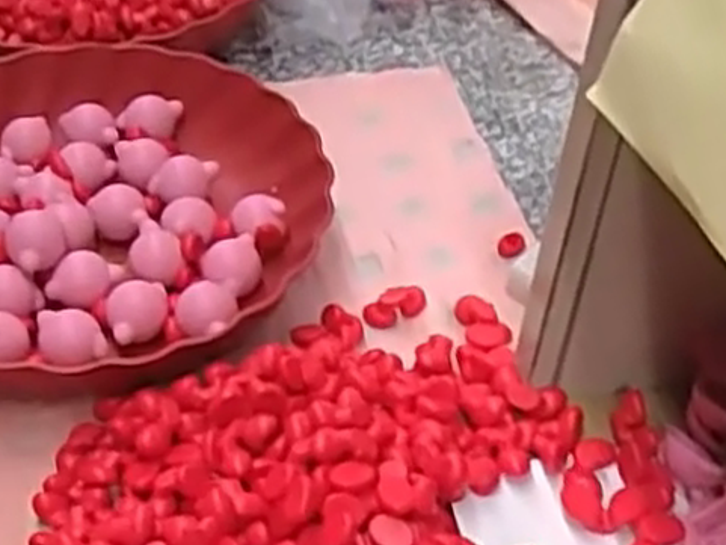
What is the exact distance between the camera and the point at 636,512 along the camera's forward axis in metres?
0.431

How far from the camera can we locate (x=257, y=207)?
554 millimetres

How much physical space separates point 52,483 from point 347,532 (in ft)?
0.452

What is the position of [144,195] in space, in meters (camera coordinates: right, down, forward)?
(-0.115, -0.041, 0.563)

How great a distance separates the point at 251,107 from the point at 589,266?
0.250 metres

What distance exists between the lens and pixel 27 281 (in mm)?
507

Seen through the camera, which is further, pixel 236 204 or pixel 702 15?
pixel 236 204

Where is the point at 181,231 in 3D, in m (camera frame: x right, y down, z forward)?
(-0.093, -0.021, 0.547)

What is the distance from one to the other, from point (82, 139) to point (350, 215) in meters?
0.158

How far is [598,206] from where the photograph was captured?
1.326ft

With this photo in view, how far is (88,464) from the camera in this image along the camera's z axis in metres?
0.448

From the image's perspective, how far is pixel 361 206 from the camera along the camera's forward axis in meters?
0.612

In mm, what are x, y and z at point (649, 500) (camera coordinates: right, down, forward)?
(111, 89, 436)

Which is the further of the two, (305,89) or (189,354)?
(305,89)

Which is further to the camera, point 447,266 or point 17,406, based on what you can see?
point 447,266

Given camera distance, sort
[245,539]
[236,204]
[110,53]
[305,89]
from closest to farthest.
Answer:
[245,539]
[236,204]
[110,53]
[305,89]

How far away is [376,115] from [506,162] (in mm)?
86

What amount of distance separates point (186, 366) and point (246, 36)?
1.052ft

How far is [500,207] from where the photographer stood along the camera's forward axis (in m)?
0.603

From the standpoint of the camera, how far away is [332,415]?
42.2 cm

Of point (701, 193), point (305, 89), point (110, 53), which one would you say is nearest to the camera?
point (701, 193)

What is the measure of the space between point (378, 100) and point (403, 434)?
0.959 feet

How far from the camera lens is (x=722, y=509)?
435mm
